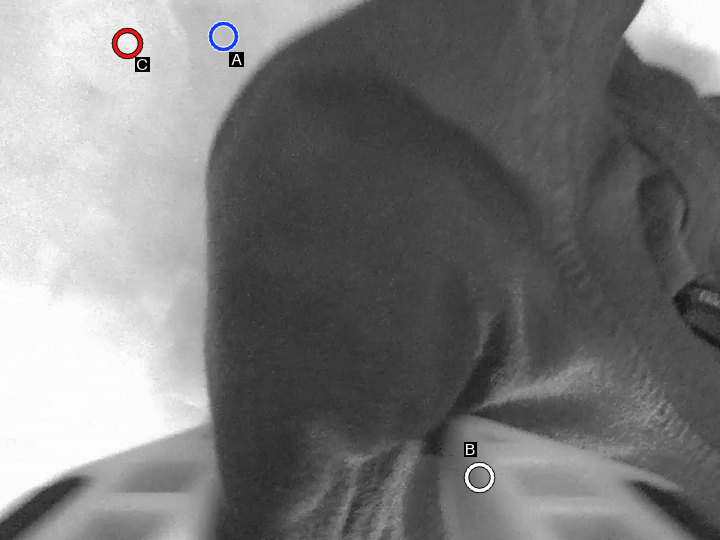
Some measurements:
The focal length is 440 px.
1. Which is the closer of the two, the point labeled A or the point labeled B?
point labeled B
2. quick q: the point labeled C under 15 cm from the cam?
yes
